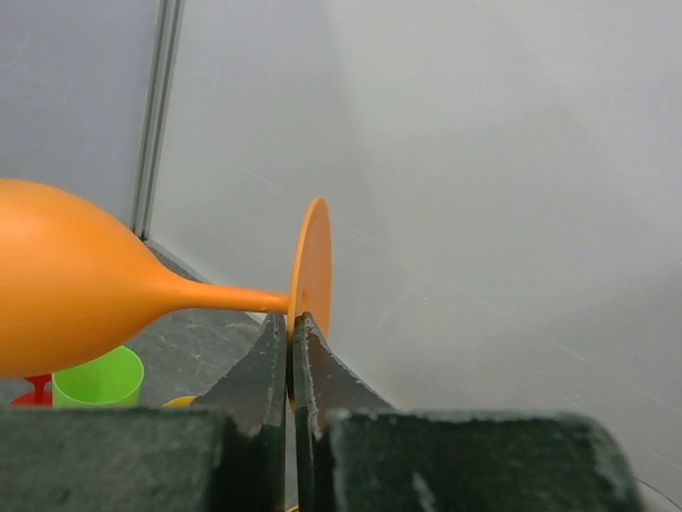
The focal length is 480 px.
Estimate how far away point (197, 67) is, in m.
0.849
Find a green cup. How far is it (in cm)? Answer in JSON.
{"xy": [101, 382], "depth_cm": 50.7}
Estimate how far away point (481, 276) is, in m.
0.657
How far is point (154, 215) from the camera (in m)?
1.018
